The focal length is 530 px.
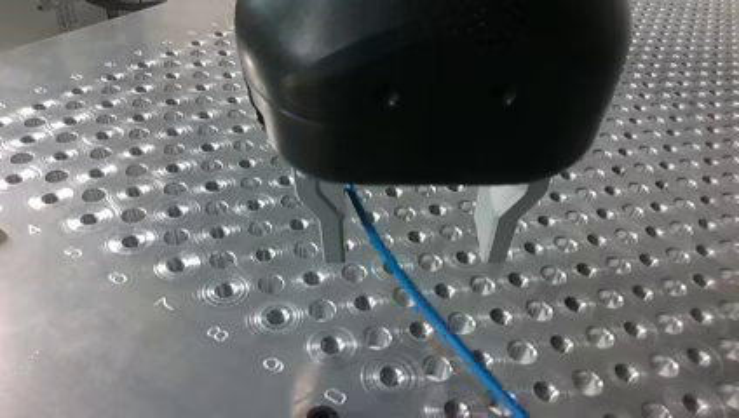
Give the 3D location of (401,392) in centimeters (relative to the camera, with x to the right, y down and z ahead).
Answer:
(0.7, 4.6, 14.7)

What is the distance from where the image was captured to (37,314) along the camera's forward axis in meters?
0.154

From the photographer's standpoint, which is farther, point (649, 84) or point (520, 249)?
point (649, 84)

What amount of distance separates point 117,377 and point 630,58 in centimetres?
37.0

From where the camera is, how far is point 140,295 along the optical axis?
16.4cm

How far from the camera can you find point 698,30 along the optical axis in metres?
0.439

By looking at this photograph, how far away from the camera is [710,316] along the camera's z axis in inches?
7.23

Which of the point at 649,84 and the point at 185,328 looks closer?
the point at 185,328

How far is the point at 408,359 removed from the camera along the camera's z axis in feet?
0.512

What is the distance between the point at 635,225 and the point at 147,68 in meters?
0.248

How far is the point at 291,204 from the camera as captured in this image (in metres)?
0.207

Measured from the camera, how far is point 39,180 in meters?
0.200

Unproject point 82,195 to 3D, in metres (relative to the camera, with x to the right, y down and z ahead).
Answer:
(-0.108, -0.011, 0.196)

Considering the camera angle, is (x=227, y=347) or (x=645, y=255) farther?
(x=645, y=255)

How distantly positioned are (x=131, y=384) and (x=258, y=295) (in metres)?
0.044

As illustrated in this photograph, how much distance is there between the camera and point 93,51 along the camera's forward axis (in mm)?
289

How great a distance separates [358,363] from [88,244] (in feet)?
0.327
